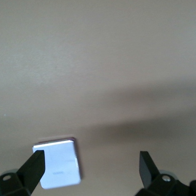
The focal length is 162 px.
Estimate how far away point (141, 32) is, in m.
0.279
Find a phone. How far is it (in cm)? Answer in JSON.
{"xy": [58, 164], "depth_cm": 29.3}
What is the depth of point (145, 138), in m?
0.302
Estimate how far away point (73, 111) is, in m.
0.297
